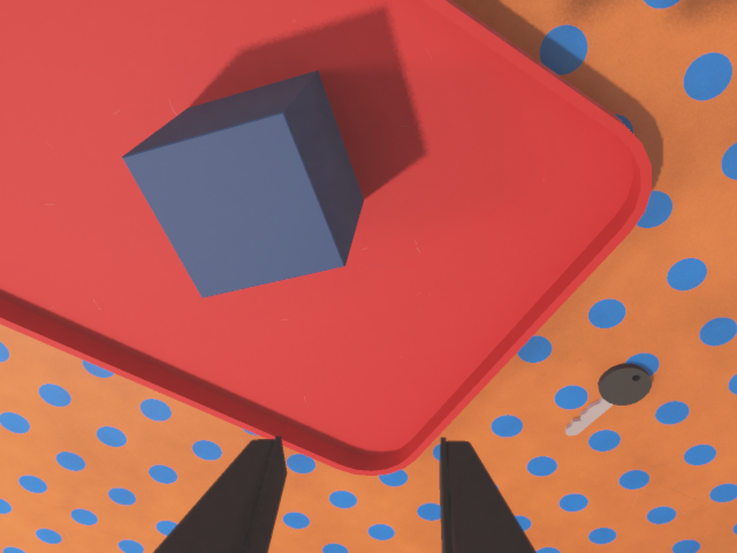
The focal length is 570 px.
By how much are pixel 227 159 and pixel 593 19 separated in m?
0.131

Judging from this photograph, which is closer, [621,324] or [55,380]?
[621,324]

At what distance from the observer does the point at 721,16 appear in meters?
0.183

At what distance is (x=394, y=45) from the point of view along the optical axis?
7.83 inches

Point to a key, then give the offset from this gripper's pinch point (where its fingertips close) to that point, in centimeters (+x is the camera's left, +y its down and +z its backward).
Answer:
(615, 393), offset (-12.2, 2.5, -16.6)

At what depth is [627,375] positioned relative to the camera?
264 millimetres

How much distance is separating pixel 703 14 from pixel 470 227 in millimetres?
110

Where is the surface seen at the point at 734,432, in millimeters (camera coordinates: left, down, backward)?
(-189, 81, -281)

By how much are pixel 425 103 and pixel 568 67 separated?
0.052 metres

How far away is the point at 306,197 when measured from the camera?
176 millimetres

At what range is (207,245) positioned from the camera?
189 mm

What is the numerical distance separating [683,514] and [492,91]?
0.896 ft

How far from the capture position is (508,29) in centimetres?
19.4

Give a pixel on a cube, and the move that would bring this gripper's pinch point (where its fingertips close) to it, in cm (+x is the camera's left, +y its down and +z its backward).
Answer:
(252,186), offset (3.4, -6.0, -7.1)

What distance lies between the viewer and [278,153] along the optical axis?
0.170 meters

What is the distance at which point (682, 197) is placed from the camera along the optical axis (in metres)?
0.218

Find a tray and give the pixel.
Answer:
(304, 351)

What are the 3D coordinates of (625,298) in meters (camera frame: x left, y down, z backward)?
(-0.115, 0.010, -0.246)
